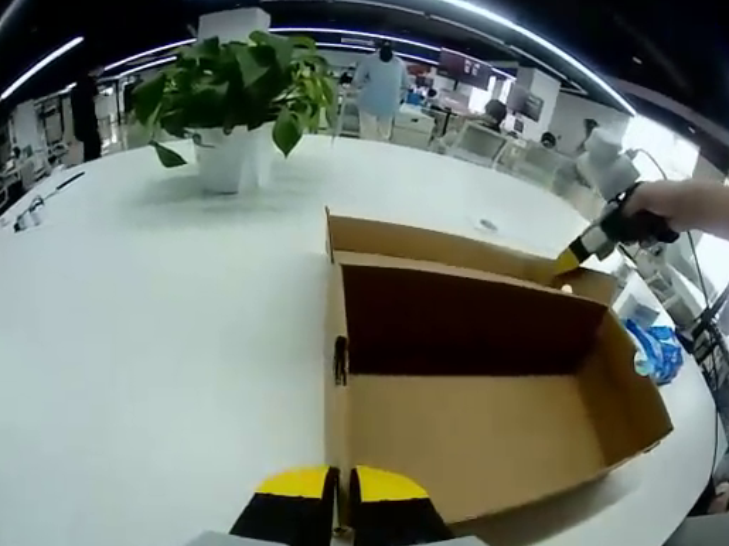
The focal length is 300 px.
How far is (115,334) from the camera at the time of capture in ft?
0.699

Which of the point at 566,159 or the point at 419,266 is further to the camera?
the point at 566,159

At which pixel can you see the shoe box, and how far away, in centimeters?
[486, 385], 22.8 centimeters

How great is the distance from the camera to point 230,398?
19.4 cm

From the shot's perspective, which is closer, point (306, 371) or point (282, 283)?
point (306, 371)

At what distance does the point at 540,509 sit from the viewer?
14.9 centimetres

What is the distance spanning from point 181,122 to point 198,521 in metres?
0.499

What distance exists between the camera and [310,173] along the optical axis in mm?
602

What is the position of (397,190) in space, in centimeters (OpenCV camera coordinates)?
(6.7, -17.0, 59.3)

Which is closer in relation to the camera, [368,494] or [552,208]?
[368,494]

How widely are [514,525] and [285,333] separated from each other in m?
0.255

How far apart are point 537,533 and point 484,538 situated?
0.054m

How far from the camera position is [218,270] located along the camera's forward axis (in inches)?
12.18

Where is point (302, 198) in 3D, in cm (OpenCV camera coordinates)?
(-10.2, -12.8, 48.8)

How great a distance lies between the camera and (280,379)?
0.710 ft

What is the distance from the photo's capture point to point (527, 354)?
0.831 feet

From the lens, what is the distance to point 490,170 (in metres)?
1.030

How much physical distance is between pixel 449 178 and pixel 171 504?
83.3 centimetres
